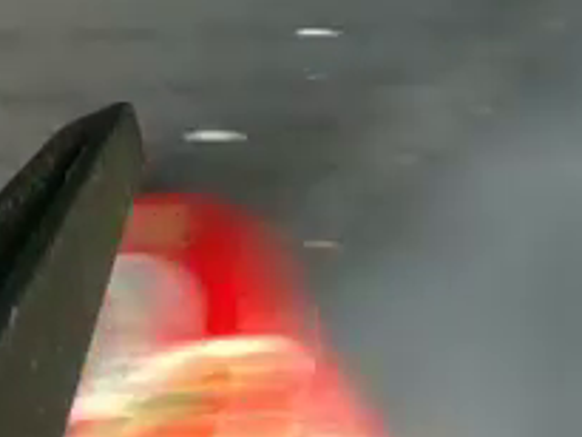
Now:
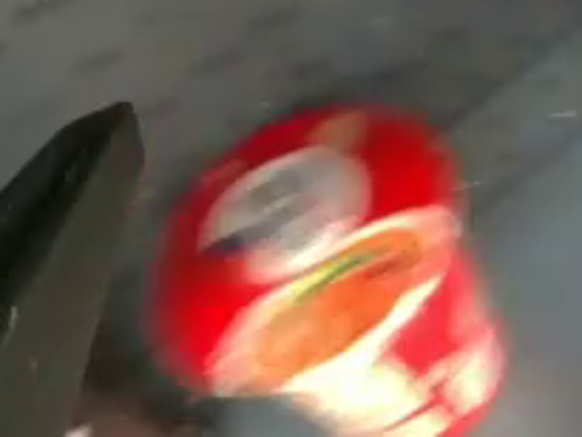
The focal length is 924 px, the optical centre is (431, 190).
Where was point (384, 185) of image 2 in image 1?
[204, 292]
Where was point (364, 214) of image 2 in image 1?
[182, 330]
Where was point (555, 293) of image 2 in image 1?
[428, 356]
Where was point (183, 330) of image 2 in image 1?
out of view
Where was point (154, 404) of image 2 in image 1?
out of view
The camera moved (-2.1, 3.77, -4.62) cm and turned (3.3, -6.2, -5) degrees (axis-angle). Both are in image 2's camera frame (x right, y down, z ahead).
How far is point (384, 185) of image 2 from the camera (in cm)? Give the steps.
Match in image 1: (204, 292)
Lens distortion: small
Corrected for the turn = (204, 292) rotated by (-3.3, 6.2, 5) degrees = (296, 328)
Disparity in y = 328 - 185 = 143 px
Pixels from centre = 328 - 190 = 138 px
Depth = (focal length · move down - pixels from centre · move ahead) / disparity = (924 · 3.77 - 138 · (-4.62)) / 143 = (3483.48 - (-637.56)) / 143 = 4121.04 / 143 = 28.8 cm
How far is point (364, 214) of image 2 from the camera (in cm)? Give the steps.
Match in image 1: (182, 330)
Lens distortion: small
Corrected for the turn = (182, 330) rotated by (-3.3, 6.2, 5) degrees = (271, 363)
Disparity in y = 363 - 214 = 149 px
Pixels from centre = 363 - 190 = 173 px
Depth = (focal length · move down - pixels from centre · move ahead) / disparity = (924 · 3.77 - 173 · (-4.62)) / 149 = (3483.48 - (-799.26)) / 149 = 4282.74 / 149 = 28.7 cm
